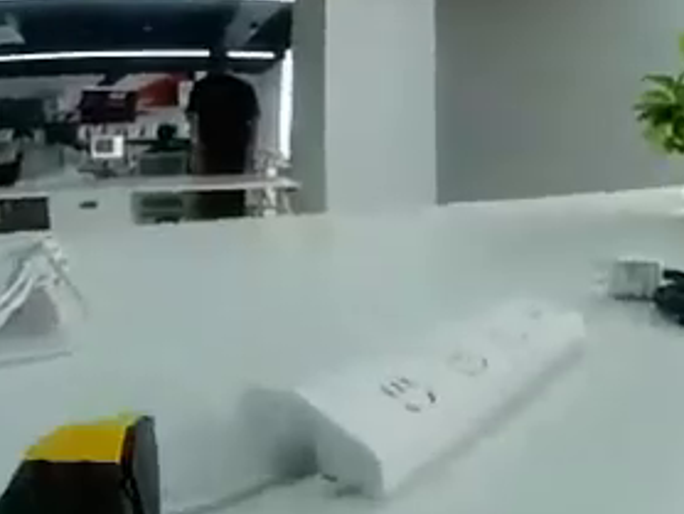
the white power strip at x=421, y=397 distance to camera: 0.230 m
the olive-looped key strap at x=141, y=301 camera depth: no olive-looped key strap in view
point-to-point distance point x=335, y=490–point x=254, y=338: 0.194 m
